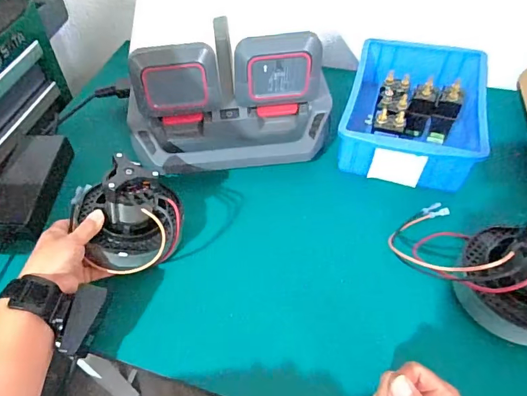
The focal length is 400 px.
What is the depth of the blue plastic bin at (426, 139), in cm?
59.1
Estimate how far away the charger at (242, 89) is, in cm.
54.5
